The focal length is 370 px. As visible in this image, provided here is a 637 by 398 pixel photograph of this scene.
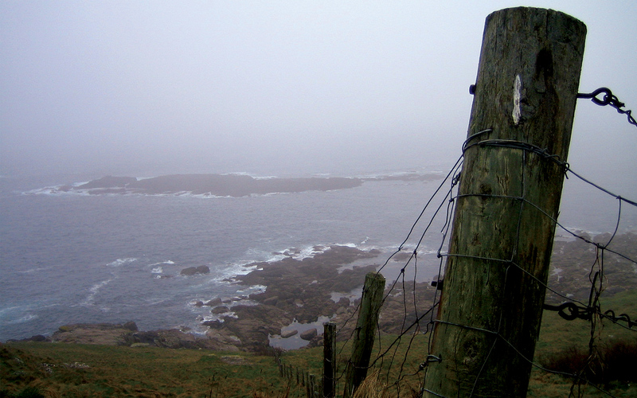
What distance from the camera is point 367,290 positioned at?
3143 millimetres

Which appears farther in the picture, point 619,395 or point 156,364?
point 156,364

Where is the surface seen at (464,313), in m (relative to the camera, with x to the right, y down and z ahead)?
(0.58, 0.45, 1.47)

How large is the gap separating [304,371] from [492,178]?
51.9 ft

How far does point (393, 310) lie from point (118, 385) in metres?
22.2

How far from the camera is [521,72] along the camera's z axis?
1.46 meters

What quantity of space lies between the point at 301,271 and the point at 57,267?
3341 centimetres

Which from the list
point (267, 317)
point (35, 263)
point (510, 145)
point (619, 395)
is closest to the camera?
point (510, 145)

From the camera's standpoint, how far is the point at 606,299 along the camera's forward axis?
86.6 feet

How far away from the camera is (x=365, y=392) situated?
9.55ft

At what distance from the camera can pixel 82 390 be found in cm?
970

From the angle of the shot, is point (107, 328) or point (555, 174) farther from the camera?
point (107, 328)

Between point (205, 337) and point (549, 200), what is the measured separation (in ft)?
91.4

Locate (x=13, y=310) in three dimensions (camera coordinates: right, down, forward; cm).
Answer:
(-2930, 1076, 3550)

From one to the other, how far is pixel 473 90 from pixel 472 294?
0.88m

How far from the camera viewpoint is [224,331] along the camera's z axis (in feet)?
88.8

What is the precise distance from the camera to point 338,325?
87.4 ft

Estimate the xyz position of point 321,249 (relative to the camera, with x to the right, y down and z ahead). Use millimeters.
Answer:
(364, 6603, 48188)

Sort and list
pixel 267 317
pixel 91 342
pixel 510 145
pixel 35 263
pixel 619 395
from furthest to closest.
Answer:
pixel 35 263 → pixel 267 317 → pixel 91 342 → pixel 619 395 → pixel 510 145

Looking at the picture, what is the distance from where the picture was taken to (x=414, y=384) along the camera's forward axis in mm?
9562

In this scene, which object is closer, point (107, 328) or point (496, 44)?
point (496, 44)

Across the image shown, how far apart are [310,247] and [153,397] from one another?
39.9 meters

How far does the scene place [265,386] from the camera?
1236 cm
